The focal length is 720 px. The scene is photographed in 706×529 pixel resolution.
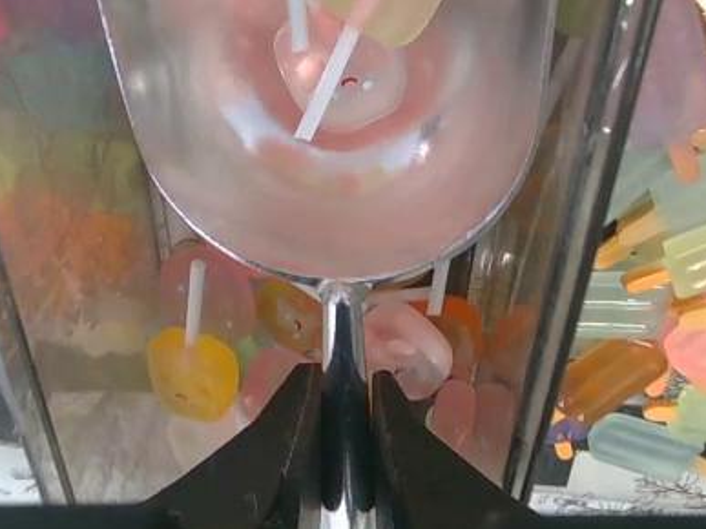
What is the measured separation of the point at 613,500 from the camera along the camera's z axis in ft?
0.646

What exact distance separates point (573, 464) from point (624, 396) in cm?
3.2

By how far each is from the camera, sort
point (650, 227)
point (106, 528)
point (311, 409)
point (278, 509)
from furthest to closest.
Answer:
point (650, 227)
point (311, 409)
point (278, 509)
point (106, 528)

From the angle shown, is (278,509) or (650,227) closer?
(278,509)

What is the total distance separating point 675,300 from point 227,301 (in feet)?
0.329

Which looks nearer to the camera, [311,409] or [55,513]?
[55,513]

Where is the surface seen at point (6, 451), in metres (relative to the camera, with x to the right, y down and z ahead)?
(-0.107, 0.058, 0.216)

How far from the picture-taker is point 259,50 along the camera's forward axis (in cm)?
12.1

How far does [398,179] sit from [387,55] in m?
0.021

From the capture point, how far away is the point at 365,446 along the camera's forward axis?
120mm

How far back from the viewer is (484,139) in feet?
0.411

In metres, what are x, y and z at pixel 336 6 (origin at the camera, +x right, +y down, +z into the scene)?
(-0.003, -0.042, 0.117)

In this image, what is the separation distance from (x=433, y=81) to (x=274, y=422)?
0.203 ft

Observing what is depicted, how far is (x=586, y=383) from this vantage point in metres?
0.167

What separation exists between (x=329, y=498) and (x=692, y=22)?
99 millimetres

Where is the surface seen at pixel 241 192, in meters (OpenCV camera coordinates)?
(-0.020, -0.013, 0.127)

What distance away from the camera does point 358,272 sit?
0.412 feet

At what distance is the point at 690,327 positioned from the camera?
5.90 inches

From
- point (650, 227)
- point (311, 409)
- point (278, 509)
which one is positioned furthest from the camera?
point (650, 227)

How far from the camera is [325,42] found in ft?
0.391

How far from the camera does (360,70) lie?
121 millimetres

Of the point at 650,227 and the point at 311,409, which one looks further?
the point at 650,227

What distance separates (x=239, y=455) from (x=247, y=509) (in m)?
0.019
